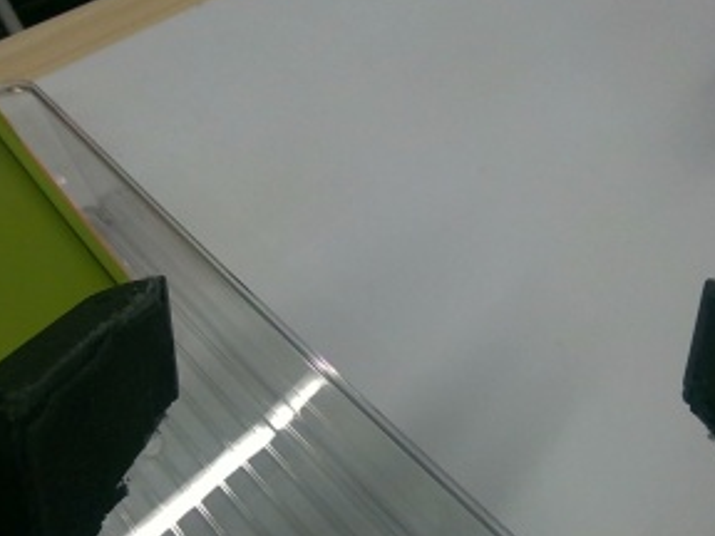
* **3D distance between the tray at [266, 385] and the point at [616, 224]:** 0.184 m.
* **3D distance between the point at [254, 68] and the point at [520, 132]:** 0.167 m.
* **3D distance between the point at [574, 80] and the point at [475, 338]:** 0.197 m.
